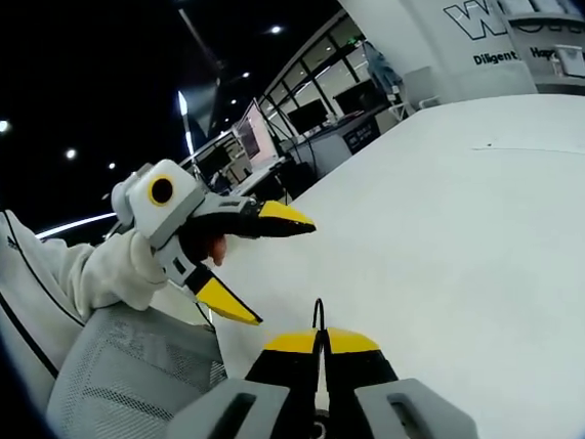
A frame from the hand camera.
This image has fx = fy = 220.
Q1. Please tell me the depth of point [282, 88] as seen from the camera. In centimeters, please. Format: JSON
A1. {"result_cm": 432.8}

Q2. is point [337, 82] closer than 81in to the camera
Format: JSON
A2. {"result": false}

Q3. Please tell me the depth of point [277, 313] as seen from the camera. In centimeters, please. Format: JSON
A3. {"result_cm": 27.4}

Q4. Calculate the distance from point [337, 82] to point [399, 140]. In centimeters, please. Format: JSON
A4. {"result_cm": 358.1}

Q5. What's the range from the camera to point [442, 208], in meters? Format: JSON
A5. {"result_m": 0.246}

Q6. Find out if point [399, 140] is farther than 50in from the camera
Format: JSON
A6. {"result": false}

